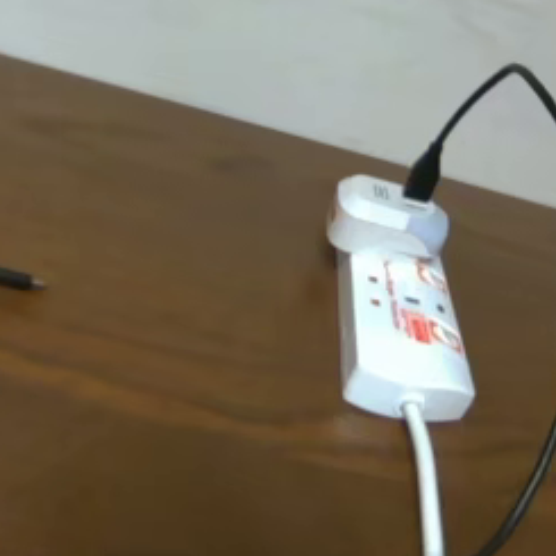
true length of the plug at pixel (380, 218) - 7.1 cm
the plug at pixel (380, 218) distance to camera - 43.2 cm
